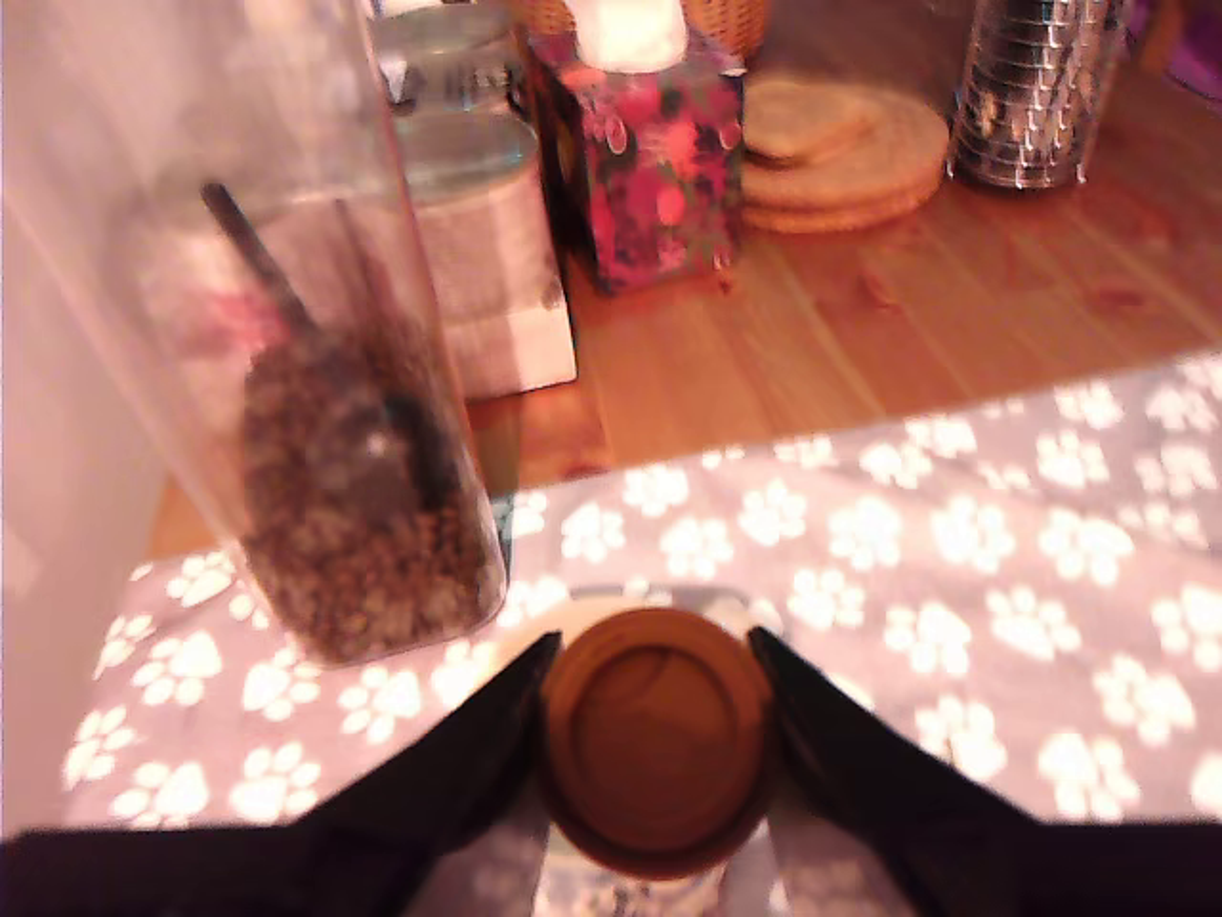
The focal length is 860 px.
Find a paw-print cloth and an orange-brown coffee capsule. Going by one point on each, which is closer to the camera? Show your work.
Paw-print cloth: pixel (955, 574), depth ~ 35.6 cm
Orange-brown coffee capsule: pixel (655, 726), depth ~ 10.4 cm
Compare the depths: 10.4 < 35.6
Closer: orange-brown coffee capsule
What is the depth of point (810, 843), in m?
0.094
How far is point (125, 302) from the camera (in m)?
0.231
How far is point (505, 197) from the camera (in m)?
0.409
